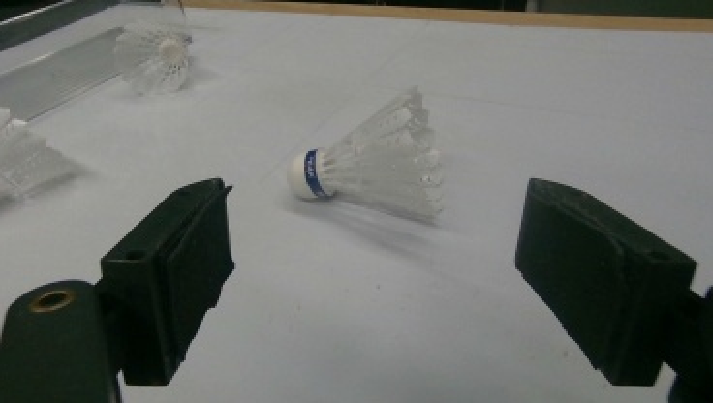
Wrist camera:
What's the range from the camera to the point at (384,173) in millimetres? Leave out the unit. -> 190
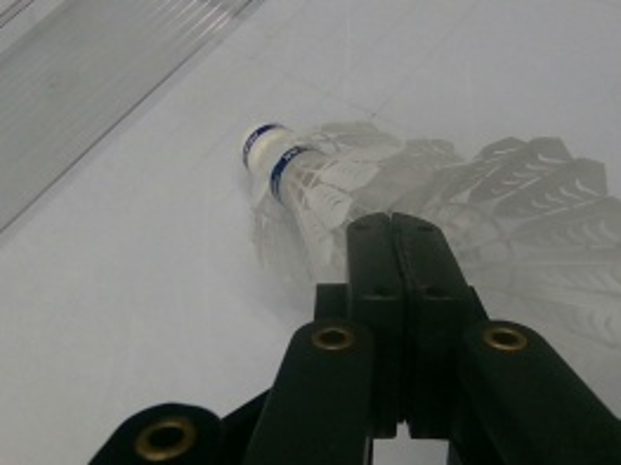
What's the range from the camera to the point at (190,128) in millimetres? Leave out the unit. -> 272
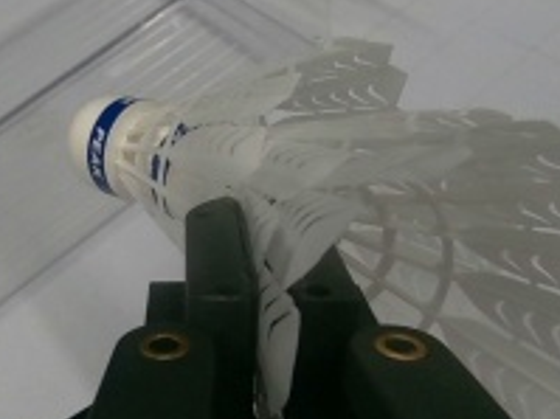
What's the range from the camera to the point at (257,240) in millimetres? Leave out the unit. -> 100
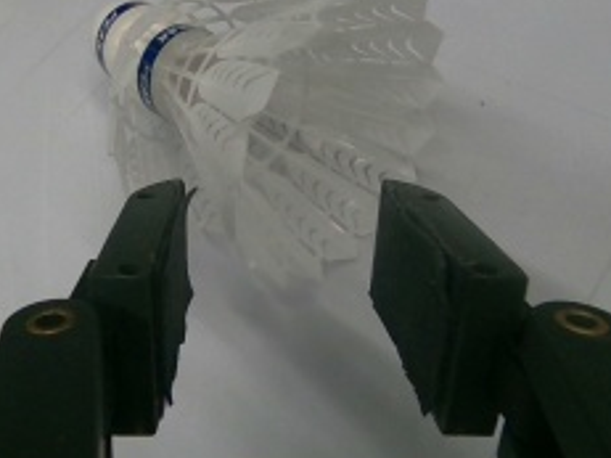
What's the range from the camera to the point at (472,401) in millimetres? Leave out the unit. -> 80
